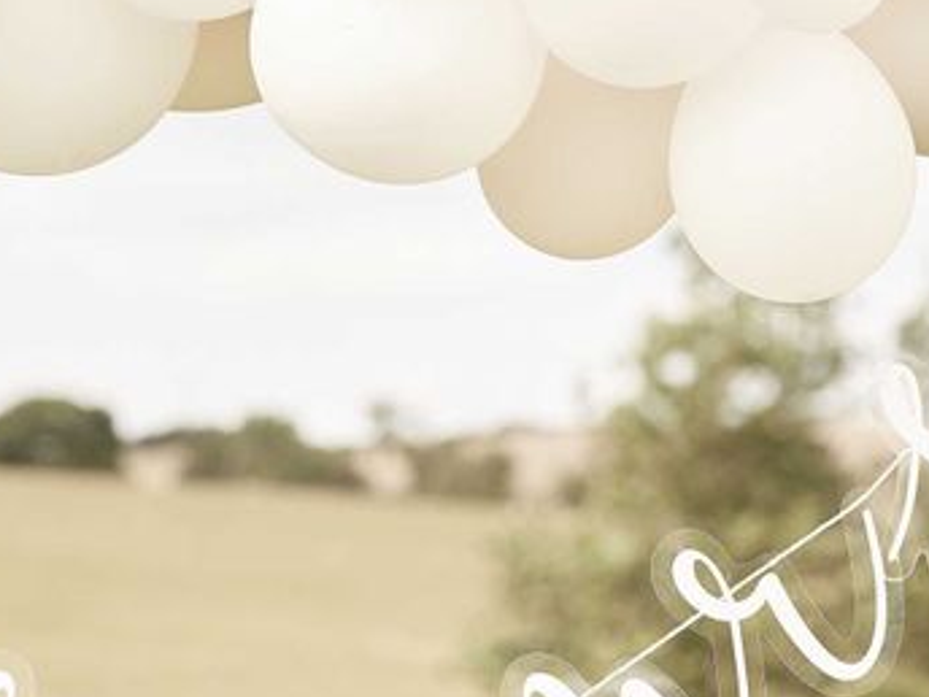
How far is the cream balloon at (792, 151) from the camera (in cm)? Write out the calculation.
Endpoints: (792, 31), (792, 303)
Actual size ~ 21.8 cm
Apparent size = 303 - 31 = 272 px
Focal length ~ 3410 px
Distance = focal length * actual size / apparent size = 3410 * 21.8 / 272 = 273.3 cm
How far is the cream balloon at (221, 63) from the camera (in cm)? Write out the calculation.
Endpoints: (216, 20), (216, 112)
Actual size ~ 8.1 cm
Apparent size = 112 - 20 = 92 px
Distance = focal length * actual size / apparent size = 3410 * 8.1 / 92 = 300.2 cm
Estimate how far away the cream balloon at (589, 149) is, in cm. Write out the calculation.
Endpoints: (559, 63), (559, 259)
Actual size ~ 16.8 cm
Apparent size = 259 - 63 = 196 px
Distance = focal length * actual size / apparent size = 3410 * 16.8 / 196 = 292.3 cm
